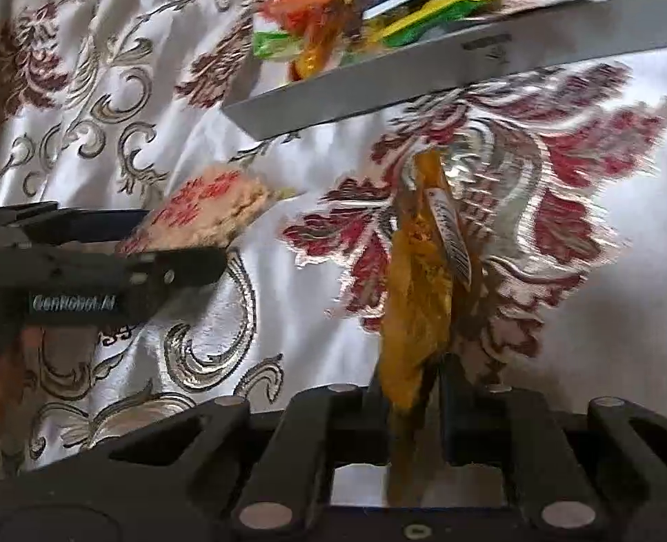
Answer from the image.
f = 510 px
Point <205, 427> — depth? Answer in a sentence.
Point <205, 427> has a depth from the camera of 8.4 cm.

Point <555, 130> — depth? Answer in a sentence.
Point <555, 130> has a depth from the camera of 17.4 cm.

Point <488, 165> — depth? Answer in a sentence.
Point <488, 165> has a depth from the camera of 18.8 cm.

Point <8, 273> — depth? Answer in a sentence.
Point <8, 273> has a depth from the camera of 18.0 cm.

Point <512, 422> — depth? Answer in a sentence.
Point <512, 422> has a depth from the camera of 8.2 cm.

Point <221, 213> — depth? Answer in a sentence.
Point <221, 213> has a depth from the camera of 26.4 cm.

